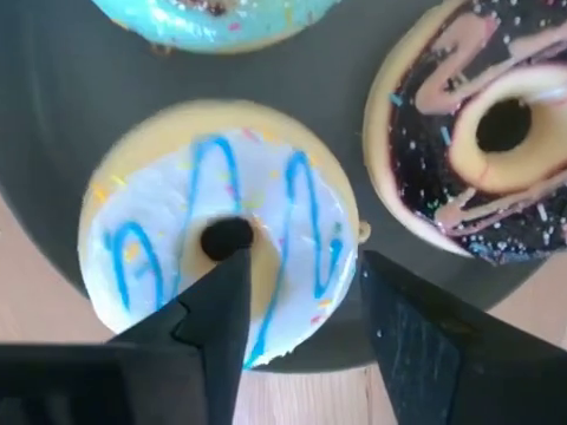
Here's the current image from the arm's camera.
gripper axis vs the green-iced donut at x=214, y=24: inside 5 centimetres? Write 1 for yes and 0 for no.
0
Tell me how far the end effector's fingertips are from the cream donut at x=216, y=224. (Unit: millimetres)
31 millimetres
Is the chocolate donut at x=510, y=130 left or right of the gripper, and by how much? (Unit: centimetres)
right by 6 centimetres
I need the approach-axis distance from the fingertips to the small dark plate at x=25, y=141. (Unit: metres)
0.02 metres
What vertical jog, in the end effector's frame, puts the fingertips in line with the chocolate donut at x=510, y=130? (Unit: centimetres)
up by 4 centimetres
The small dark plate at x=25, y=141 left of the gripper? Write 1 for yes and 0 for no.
1
